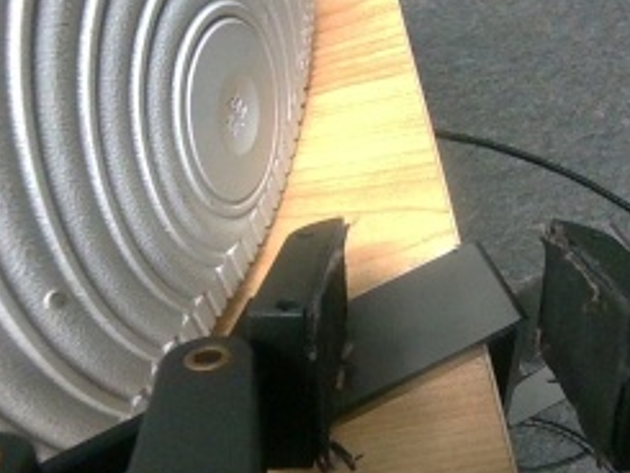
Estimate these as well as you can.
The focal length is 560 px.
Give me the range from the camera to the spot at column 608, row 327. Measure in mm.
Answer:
71
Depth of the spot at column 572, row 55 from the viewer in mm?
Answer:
969
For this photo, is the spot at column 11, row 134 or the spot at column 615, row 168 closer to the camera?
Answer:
spot at column 11, row 134
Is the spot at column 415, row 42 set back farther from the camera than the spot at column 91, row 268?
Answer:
Yes
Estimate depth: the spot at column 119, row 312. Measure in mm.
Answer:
92
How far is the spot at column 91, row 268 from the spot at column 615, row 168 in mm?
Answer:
909
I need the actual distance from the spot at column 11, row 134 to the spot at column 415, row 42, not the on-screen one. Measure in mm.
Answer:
1110
